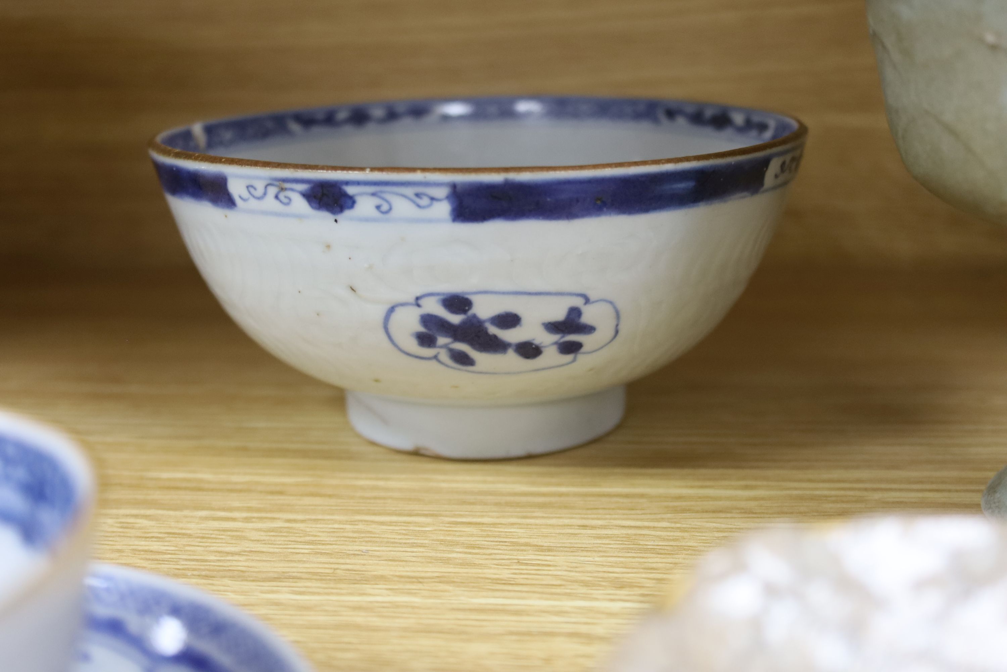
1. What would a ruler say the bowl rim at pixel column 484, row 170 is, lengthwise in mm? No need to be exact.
151 mm
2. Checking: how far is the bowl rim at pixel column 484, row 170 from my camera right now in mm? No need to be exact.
347 mm
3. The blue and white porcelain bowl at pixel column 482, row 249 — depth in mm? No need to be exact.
352 mm
